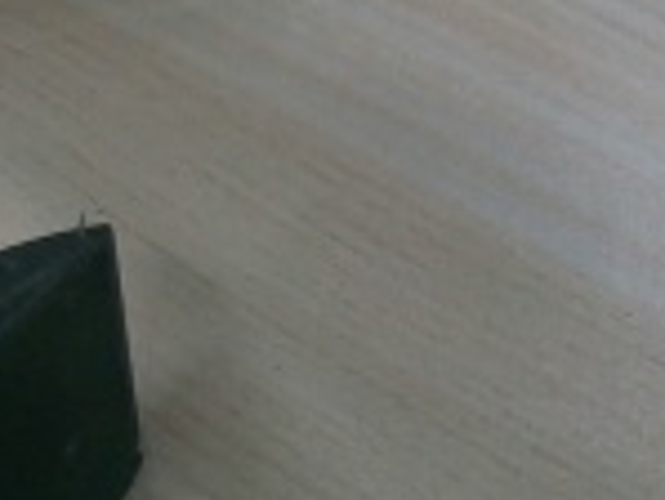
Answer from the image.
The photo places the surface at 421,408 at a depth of 9.9 centimetres.
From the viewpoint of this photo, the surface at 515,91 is 11.2 centimetres away.
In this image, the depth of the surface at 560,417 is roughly 9.7 centimetres.
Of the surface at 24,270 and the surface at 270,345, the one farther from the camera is the surface at 270,345.
